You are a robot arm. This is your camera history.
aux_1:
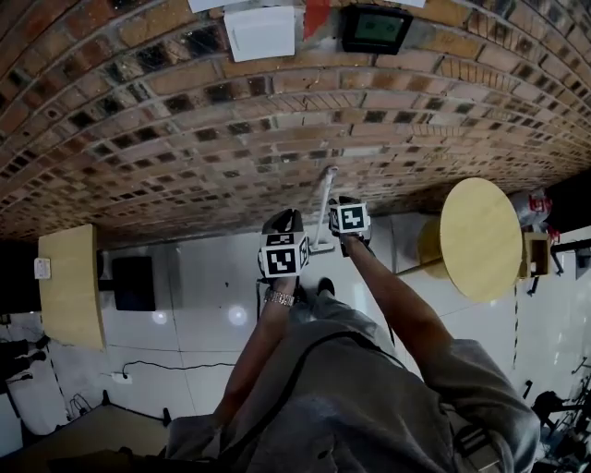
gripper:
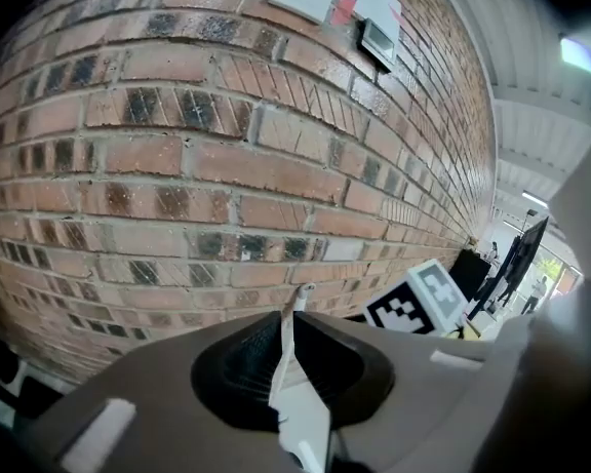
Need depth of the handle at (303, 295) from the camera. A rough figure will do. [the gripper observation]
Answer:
35 cm.
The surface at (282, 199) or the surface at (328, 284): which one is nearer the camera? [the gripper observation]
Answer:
The surface at (282, 199).
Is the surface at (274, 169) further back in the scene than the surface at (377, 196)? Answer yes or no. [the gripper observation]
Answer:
No.
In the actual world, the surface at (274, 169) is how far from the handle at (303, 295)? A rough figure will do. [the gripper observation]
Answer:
27 cm.
